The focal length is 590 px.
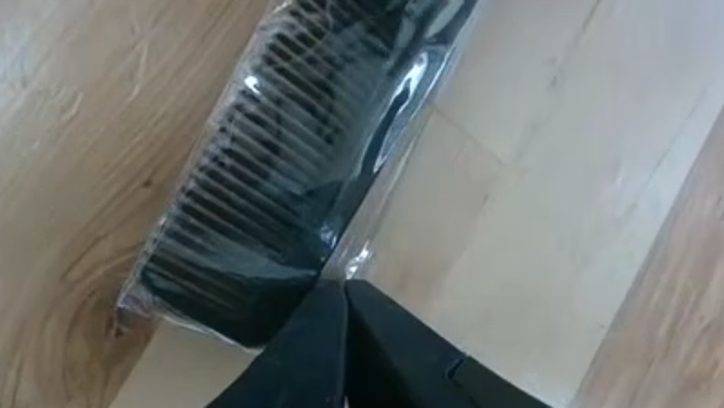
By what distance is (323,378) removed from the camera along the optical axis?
6.8 cm

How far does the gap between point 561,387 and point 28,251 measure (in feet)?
0.332

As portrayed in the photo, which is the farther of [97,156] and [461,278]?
[461,278]

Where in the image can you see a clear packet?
(329, 109)

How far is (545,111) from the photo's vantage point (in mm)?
115

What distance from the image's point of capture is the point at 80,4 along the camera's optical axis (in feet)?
0.270

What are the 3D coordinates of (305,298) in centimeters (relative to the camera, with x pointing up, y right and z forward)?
(-1.5, -0.9, 9.6)

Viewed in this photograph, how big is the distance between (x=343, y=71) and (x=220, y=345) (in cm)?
5.0

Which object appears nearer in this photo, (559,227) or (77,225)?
(77,225)

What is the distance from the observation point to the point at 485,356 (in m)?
0.114

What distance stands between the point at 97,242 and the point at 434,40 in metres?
0.065

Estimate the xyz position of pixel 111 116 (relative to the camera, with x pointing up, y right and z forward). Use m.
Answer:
(0.013, -0.038, 0.085)

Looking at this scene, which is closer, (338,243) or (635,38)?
(338,243)

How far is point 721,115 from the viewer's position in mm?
131

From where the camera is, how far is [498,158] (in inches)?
4.39

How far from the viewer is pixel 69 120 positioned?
8.3cm

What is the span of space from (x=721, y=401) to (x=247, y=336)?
109 mm

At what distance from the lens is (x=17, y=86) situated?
0.262 ft
